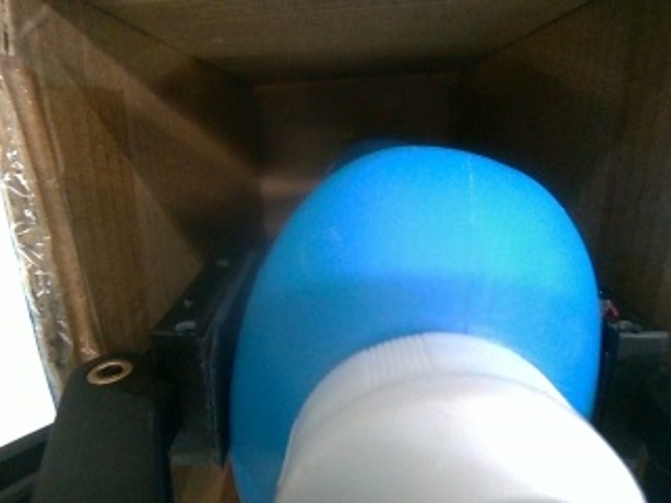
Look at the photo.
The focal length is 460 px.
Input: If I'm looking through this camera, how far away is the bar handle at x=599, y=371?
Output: not in the image
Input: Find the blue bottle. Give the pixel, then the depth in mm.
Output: x=420, y=275, 66 millimetres
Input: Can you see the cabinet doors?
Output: no
